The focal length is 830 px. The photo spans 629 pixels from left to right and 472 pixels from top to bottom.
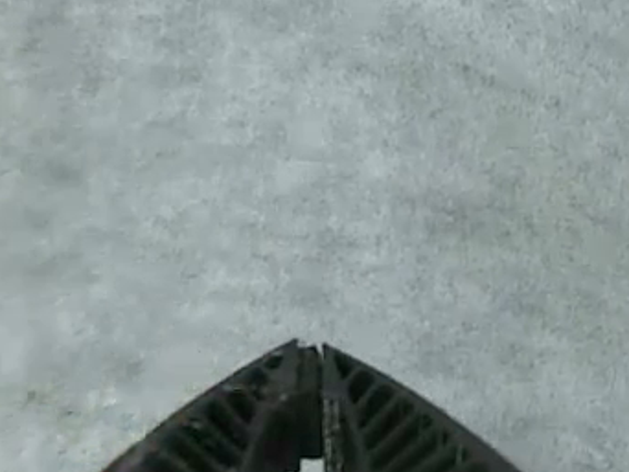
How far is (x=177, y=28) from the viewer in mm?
197

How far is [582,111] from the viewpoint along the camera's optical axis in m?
0.207

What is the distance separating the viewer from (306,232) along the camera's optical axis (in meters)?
0.200

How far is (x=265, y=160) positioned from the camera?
19.9 centimetres

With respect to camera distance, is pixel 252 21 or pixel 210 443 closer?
pixel 210 443

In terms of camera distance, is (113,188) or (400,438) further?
(113,188)

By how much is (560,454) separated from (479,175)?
7.3 centimetres

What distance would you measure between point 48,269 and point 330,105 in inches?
2.95

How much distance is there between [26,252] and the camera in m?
0.194

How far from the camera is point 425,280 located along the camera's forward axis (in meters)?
0.202

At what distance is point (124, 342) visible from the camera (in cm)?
19.5

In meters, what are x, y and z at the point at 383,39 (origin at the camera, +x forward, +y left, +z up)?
(0.202, -0.017, 0.047)

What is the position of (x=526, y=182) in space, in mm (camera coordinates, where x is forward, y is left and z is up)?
(205, -53, 13)

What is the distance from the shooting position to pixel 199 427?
0.357 ft

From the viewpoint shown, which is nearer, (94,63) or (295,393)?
(295,393)

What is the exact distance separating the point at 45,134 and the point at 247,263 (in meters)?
0.054

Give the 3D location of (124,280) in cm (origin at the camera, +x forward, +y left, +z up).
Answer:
(19.6, 4.4, -1.0)

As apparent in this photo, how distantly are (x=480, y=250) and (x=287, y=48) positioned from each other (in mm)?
68

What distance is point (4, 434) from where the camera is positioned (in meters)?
0.193

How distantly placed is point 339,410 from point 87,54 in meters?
0.116

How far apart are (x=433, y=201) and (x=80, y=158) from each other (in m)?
0.083
